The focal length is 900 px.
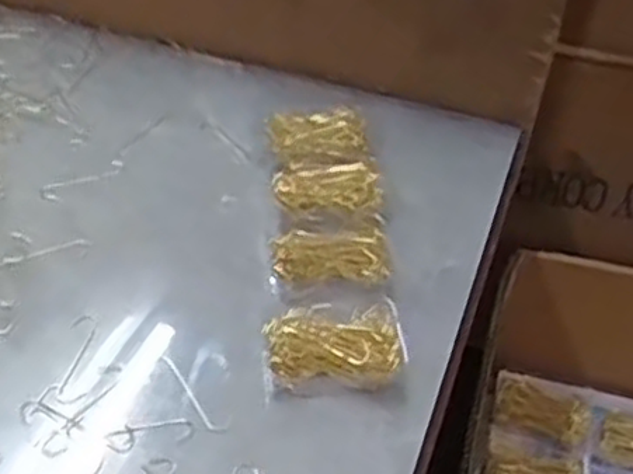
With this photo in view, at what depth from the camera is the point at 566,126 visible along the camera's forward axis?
2.724 ft

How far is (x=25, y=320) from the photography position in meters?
0.54

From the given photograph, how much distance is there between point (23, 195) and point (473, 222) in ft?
1.02

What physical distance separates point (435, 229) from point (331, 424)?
0.18 metres

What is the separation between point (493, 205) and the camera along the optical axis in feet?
2.10

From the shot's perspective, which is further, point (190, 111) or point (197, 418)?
point (190, 111)

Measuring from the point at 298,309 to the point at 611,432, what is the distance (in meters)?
0.34

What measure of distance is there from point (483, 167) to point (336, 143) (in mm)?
112

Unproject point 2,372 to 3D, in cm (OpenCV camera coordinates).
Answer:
(-17.3, 7.4, 50.0)

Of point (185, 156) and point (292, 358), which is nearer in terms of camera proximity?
point (292, 358)

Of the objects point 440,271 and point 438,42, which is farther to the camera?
point 438,42

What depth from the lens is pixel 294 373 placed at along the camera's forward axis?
1.631ft

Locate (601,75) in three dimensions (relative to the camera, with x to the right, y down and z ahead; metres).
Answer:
(0.239, -0.136, 0.749)

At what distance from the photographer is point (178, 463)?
45.9 cm

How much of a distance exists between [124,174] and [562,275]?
1.137ft

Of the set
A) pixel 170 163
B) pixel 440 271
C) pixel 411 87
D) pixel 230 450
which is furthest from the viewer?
pixel 411 87

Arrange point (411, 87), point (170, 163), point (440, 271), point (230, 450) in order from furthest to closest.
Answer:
point (411, 87)
point (170, 163)
point (440, 271)
point (230, 450)

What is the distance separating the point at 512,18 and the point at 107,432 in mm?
418

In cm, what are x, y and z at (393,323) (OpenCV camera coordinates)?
(4.4, 5.0, 51.7)

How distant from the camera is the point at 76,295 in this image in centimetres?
55.3

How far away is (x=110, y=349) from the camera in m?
0.51

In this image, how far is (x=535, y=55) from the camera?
70.0cm

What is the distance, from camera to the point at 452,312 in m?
0.56
